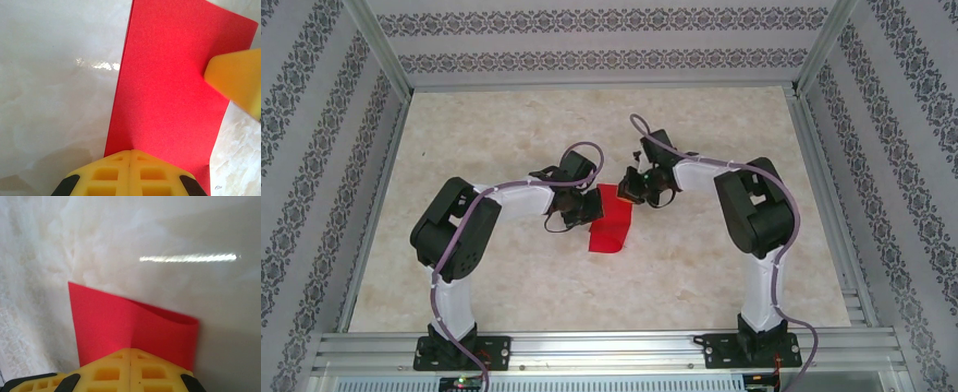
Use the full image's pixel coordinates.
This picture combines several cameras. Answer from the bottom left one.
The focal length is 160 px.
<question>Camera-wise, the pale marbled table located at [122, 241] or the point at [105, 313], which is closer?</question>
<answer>The pale marbled table located at [122, 241].</answer>
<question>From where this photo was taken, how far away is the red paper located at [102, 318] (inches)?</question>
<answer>4.0 in.</answer>
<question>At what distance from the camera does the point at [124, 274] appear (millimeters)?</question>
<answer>81 mm.</answer>
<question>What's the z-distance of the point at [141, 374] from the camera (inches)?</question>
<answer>2.5 in.</answer>
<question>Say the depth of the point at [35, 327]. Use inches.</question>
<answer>7.5 in.</answer>
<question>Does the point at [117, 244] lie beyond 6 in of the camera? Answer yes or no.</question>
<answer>No.</answer>
